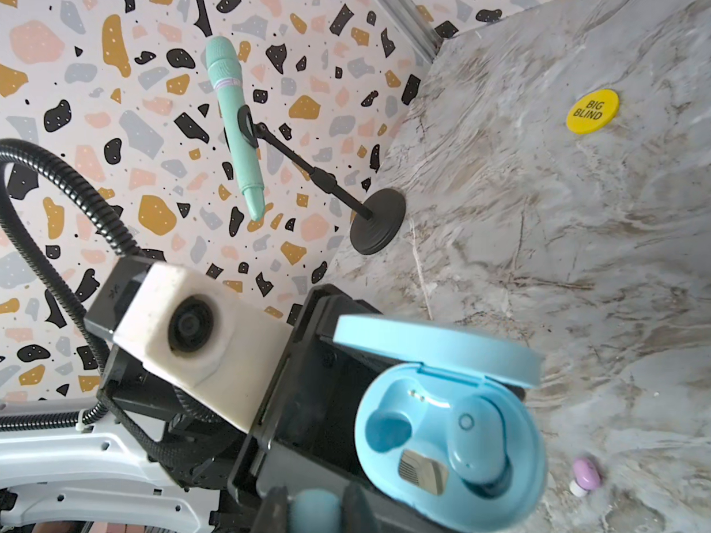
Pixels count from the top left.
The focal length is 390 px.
the blue charging case depth (from camera) = 4.2 inches
the blue charging case width, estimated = 2.1 inches
